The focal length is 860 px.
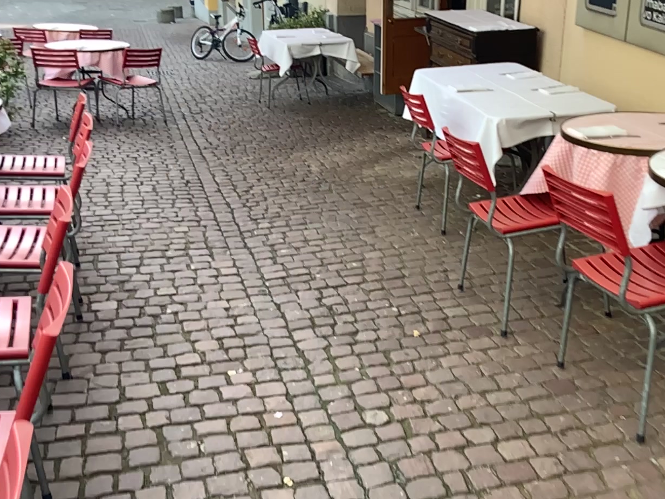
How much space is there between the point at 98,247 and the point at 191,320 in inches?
43.7

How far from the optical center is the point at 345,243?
4.52m

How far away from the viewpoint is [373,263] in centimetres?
421

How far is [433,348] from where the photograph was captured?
3.26 meters

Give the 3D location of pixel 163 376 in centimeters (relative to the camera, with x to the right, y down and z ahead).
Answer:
(-59, 45, 310)

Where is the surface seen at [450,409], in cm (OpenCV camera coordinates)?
(38, 52, 281)

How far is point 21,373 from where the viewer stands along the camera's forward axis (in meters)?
2.79

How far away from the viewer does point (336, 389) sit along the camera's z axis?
9.82 ft

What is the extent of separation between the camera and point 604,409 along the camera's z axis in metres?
2.75

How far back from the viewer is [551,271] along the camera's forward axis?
13.1 feet

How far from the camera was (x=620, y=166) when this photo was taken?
2938 mm

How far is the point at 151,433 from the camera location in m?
2.71

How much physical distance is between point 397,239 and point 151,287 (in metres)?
1.32

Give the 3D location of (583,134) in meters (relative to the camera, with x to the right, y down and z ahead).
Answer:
(1.00, -0.46, 3.35)
